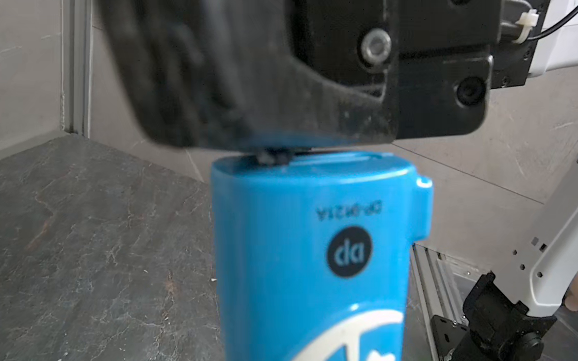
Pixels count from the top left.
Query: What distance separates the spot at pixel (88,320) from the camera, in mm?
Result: About 375 mm.
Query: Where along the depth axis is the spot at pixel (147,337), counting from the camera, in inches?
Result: About 14.8 in.
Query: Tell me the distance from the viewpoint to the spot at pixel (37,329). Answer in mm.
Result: About 352 mm.
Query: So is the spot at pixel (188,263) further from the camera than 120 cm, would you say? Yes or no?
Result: No.
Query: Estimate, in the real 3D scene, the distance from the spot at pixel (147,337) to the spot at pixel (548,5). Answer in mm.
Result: About 434 mm.
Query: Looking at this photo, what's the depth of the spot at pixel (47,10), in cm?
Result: About 63.5 cm.
